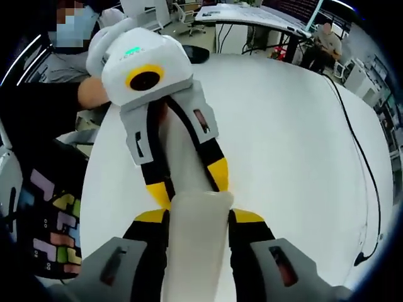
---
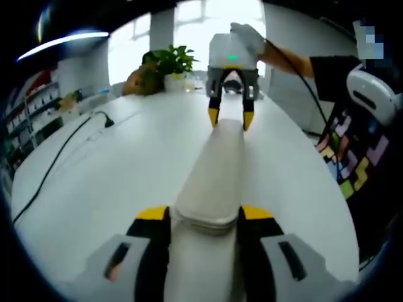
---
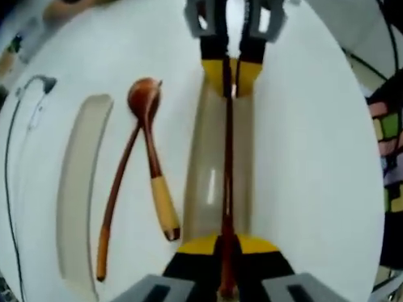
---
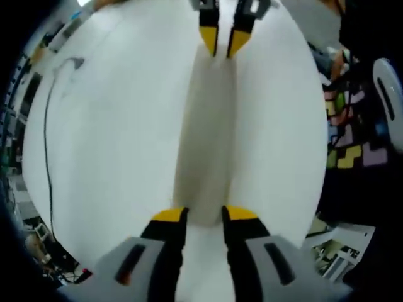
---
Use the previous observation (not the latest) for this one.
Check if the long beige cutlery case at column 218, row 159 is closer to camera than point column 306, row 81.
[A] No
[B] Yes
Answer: [B] Yes
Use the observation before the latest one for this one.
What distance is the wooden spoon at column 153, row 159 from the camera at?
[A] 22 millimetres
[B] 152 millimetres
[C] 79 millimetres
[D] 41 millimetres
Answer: [B] 152 millimetres
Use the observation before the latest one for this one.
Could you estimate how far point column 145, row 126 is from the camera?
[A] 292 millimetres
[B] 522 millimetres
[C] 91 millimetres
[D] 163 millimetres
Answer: [D] 163 millimetres
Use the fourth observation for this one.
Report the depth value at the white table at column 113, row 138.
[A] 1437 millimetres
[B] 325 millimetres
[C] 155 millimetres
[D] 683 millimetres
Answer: [C] 155 millimetres
